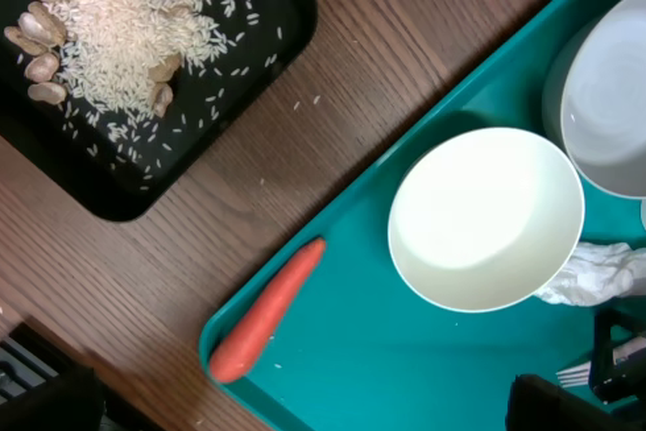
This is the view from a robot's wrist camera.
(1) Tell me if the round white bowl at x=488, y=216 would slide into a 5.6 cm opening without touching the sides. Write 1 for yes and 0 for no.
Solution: 0
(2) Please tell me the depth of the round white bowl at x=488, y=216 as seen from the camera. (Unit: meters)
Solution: The round white bowl at x=488, y=216 sits 0.301 m from the camera.
